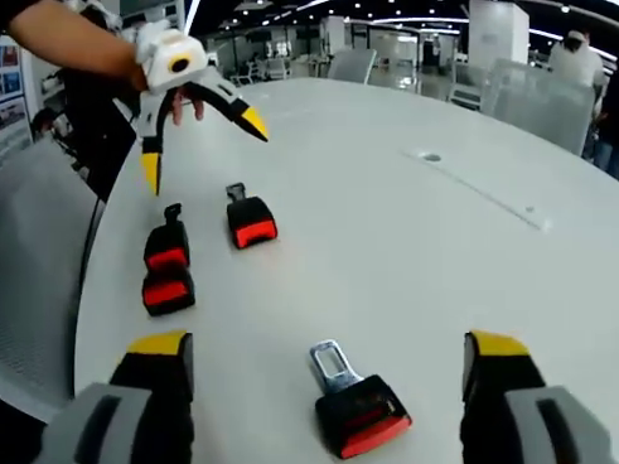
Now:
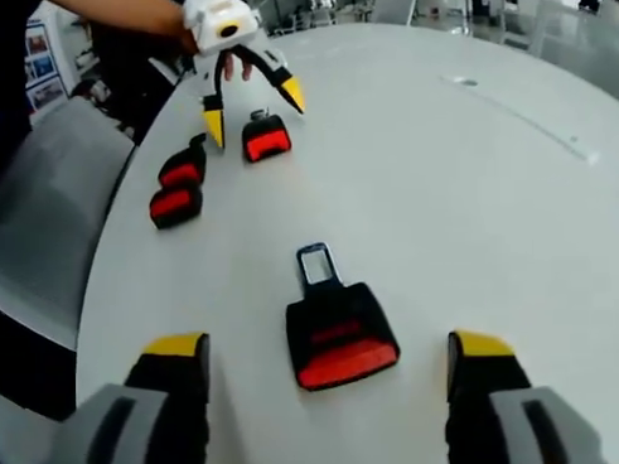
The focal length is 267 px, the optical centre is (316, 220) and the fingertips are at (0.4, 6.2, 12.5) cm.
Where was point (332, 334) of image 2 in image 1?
[361, 419]
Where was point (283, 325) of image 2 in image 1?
[313, 417]
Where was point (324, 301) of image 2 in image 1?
[348, 395]
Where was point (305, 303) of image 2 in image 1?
[330, 396]
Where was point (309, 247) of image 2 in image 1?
[320, 346]
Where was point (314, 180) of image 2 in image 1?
[306, 272]
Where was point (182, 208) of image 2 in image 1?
[178, 299]
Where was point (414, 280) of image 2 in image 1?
[413, 365]
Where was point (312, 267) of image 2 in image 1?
[326, 363]
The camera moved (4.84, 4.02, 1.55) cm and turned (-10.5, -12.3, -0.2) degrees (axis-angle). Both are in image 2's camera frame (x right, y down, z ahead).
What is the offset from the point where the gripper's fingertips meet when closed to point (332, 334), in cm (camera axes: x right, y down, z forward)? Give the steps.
Match in image 1: (361, 419)
Lens distortion: too large to triangulate
Estimated depth ≈ 11.7 cm
Right of the camera ≈ 0.7 cm
Down from the camera ≈ 5.3 cm
From the fingertips = (right, down, depth) - fingertips = (0.7, 5.3, 11.7) - (0.4, 6.2, 12.5) = (0.3, -0.9, -0.8) cm
Between the fingers? yes
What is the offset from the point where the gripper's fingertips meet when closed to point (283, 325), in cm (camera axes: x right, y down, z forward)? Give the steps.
Match in image 1: (313, 417)
Lens distortion: noticeable, but triangulation still works here
With the camera's turn undone = (313, 417) rotated by (10.5, 12.3, 0.2) degrees = (368, 353)
Parallax in x = 368 - 283 = 85 px
Pixels from centre = 368 - 316 = 52 px
Depth = (focal length × move right - pixels from centre × move ahead) / parallax = (267 × 4.84 - 52 × 1.55) / 85 = (1292.28 - 80.6) / 85 = 1211.68 / 85 = 14.3 cm
Right of the camera ≈ -1.9 cm
Down from the camera ≈ 6.0 cm
From the fingertips = (right, down, depth) - fingertips = (-1.9, 6.0, 14.3) - (0.4, 6.2, 12.5) = (-2.3, -0.2, 1.8) cm
Between the fingers? no
